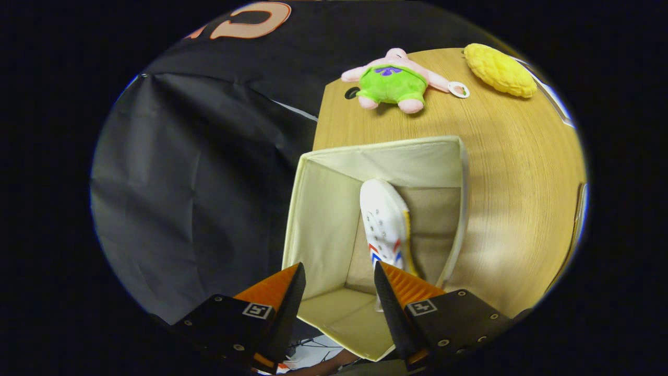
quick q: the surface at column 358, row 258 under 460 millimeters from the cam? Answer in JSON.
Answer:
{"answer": true}
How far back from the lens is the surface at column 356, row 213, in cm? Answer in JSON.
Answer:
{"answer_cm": 35.1}
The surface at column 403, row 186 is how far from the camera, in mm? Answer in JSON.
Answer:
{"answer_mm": 304}
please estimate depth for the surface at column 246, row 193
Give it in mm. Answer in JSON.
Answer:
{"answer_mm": 669}
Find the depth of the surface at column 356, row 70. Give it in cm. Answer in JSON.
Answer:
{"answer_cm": 29.2}
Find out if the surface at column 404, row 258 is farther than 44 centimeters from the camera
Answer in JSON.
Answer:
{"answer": false}
